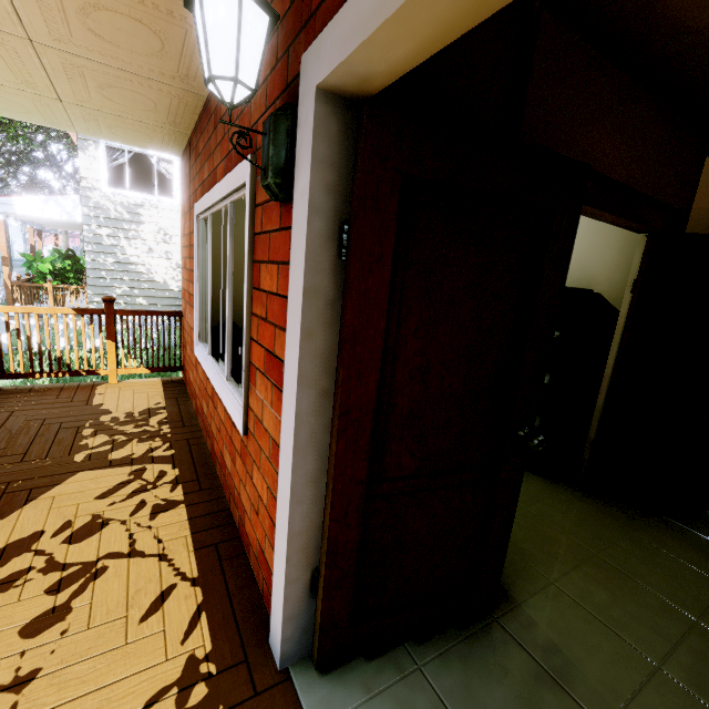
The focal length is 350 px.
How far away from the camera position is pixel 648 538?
8.20 ft

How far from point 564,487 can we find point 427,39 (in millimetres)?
3368

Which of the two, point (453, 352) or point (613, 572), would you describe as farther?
point (613, 572)

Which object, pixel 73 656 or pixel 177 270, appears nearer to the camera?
pixel 73 656

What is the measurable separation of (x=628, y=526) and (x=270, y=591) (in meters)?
2.60

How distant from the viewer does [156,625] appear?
1.59 m

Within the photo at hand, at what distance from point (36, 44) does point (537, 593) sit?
4391 mm

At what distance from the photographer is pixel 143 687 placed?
135cm

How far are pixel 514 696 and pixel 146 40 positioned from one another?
3.73 meters

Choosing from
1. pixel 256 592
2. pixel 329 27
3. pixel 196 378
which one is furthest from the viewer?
pixel 196 378

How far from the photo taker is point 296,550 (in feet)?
4.44

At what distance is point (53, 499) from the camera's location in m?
2.32

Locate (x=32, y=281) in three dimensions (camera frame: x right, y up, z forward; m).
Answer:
(-10.98, 2.48, 12.09)

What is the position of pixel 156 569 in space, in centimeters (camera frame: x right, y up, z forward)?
(-104, -114, 187)

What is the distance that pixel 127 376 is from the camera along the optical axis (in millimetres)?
7125

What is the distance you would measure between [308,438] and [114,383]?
4.29 meters

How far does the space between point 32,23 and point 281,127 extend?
2066mm

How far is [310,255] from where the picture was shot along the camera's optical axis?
1110 mm

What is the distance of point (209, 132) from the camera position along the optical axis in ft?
8.61

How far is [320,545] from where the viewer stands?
141cm

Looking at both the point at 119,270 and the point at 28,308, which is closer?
the point at 28,308

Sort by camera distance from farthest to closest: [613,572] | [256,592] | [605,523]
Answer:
[605,523] > [613,572] > [256,592]

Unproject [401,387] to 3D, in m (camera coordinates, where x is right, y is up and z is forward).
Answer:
(0.18, -0.12, 1.33)
